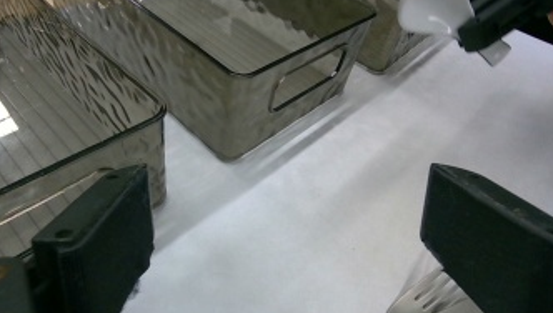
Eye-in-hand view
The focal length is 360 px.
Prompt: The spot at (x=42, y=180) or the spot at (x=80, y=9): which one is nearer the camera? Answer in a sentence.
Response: The closer one is the spot at (x=42, y=180).

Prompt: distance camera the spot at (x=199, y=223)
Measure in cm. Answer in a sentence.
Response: It's about 22.1cm away.

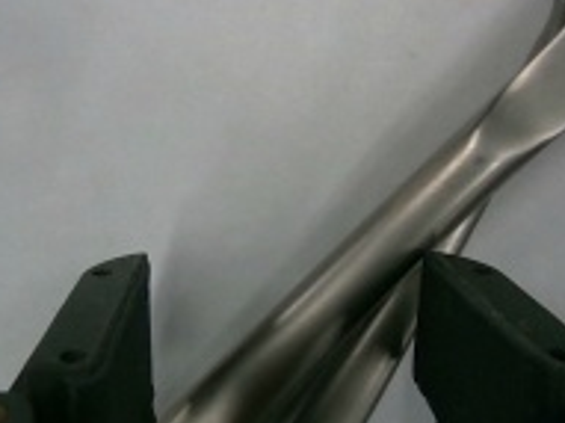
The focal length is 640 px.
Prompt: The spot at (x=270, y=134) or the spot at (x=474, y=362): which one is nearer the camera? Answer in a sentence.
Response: The closer one is the spot at (x=474, y=362).

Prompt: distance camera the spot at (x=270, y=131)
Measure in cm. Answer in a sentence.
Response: It's about 11.6cm away.

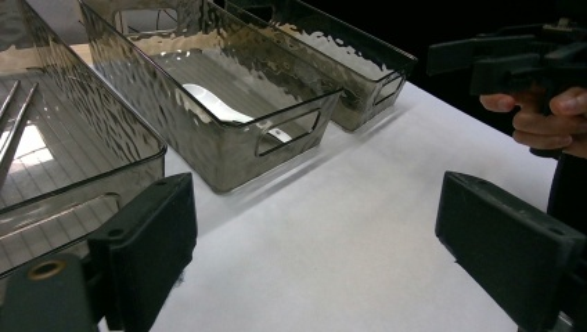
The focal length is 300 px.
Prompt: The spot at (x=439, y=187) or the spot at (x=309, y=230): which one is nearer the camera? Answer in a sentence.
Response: The closer one is the spot at (x=309, y=230).

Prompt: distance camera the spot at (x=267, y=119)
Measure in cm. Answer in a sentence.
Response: It's about 23.7cm away.

